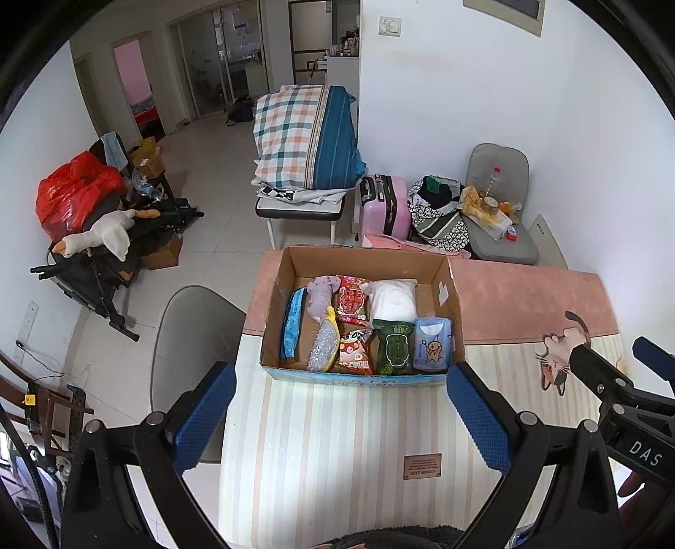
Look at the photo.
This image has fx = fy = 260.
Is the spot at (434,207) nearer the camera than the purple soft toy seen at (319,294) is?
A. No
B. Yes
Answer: A
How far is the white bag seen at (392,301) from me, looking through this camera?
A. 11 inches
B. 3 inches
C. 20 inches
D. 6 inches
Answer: C
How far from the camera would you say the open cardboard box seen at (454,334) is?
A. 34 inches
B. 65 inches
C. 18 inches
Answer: C
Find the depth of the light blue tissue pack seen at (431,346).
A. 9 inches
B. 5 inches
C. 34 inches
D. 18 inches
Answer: D
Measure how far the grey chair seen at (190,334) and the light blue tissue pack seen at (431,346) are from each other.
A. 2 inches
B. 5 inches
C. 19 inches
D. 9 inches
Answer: C
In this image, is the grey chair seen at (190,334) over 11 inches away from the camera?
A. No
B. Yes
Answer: B
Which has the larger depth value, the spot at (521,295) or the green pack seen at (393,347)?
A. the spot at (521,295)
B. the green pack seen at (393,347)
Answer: A
